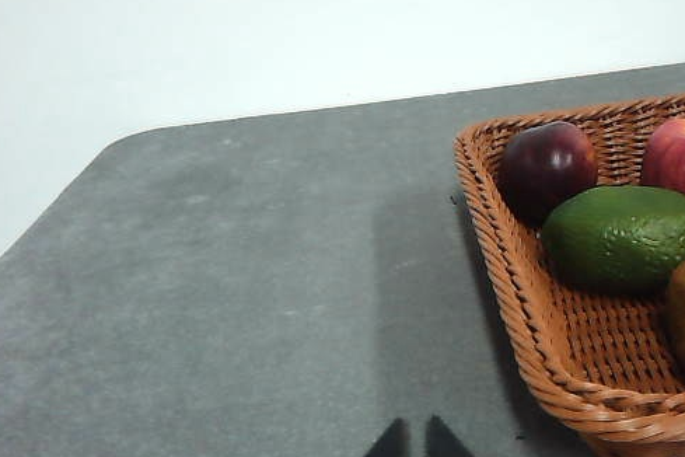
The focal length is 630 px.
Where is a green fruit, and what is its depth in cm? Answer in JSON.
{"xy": [614, 240], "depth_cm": 30.7}
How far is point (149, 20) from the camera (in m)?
0.641
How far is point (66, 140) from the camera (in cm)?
69.5
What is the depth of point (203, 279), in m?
0.415
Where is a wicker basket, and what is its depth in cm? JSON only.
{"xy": [596, 363], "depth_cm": 29.4}
